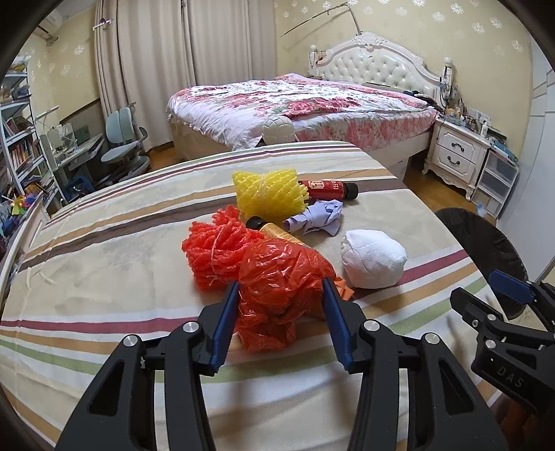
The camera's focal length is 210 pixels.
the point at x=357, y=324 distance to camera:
8 centimetres
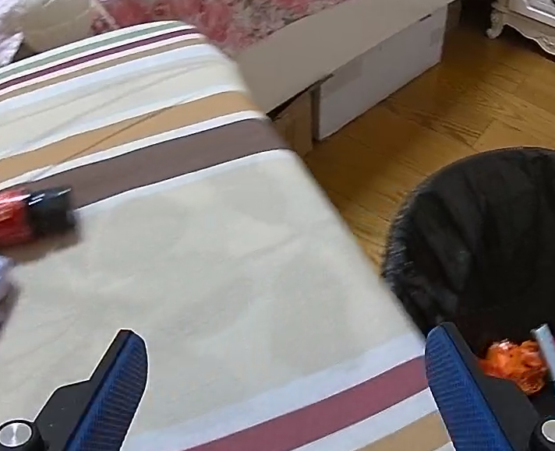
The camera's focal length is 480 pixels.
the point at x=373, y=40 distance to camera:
106 centimetres
